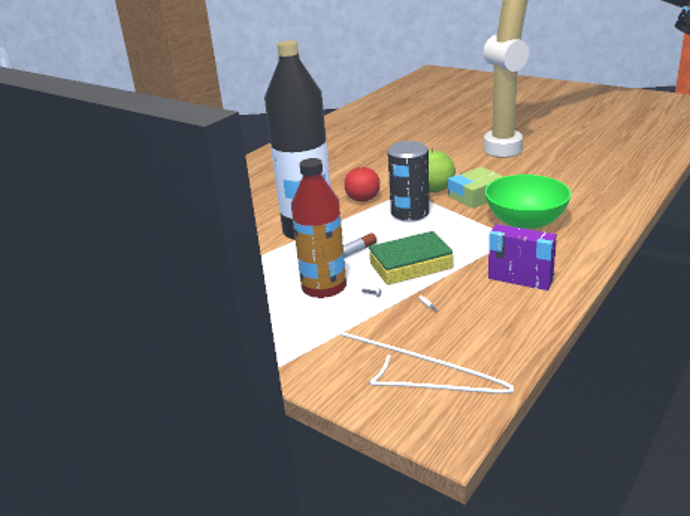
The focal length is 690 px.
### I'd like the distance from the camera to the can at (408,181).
111.0 centimeters

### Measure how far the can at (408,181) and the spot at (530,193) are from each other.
21.6 centimeters

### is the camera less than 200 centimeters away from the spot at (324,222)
yes

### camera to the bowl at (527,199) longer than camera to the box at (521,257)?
yes

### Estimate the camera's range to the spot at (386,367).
83.4 centimeters

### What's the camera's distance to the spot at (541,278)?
94.4 centimeters

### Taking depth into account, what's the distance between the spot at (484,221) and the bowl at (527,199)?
9.0 centimeters

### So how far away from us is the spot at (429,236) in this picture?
104.2 centimeters

